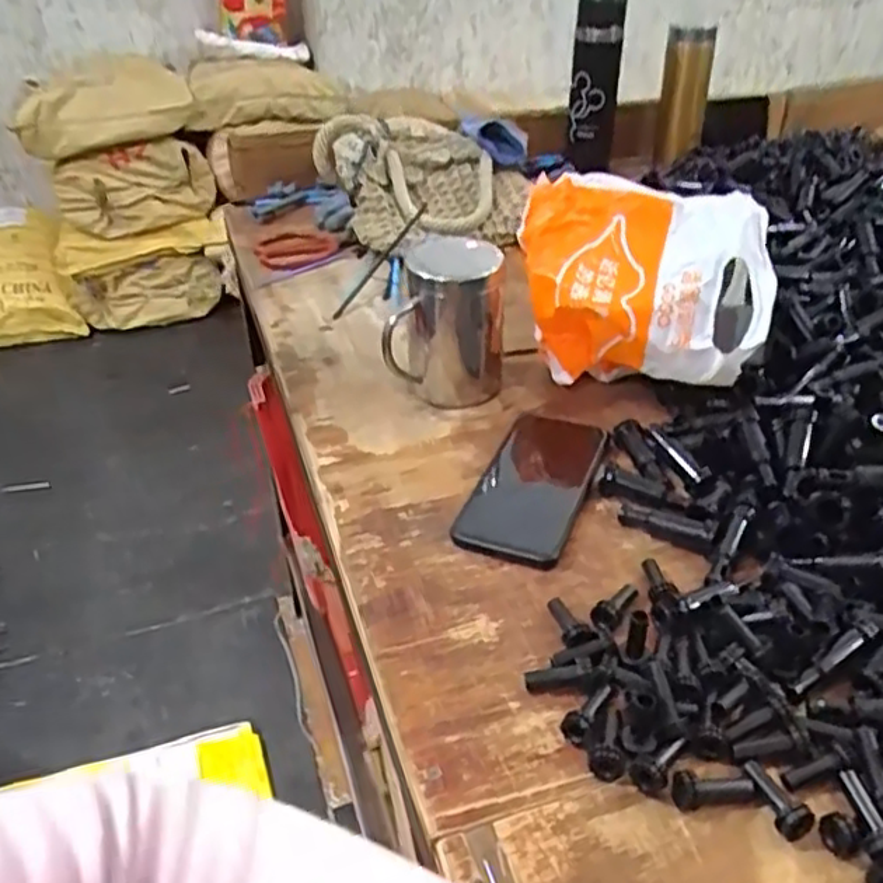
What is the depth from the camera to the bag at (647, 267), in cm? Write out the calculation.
Edge pixels: (526, 278), (776, 278)
Real size parallel to the image plane: about 20.4 cm
Size in the image = 776 - 526 = 250 px
Focal length: about 820 px
Distance = focal length * real size / size in the image = 820 * 20.4 / 250 = 66.9 cm
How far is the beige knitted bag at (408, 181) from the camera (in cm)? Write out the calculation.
Edge pixels: (315, 169), (493, 169)
Real size parallel to the image plane: about 21.2 cm
Size in the image = 493 - 315 = 178 px
Distance = focal length * real size / size in the image = 820 * 21.2 / 178 = 97.7 cm
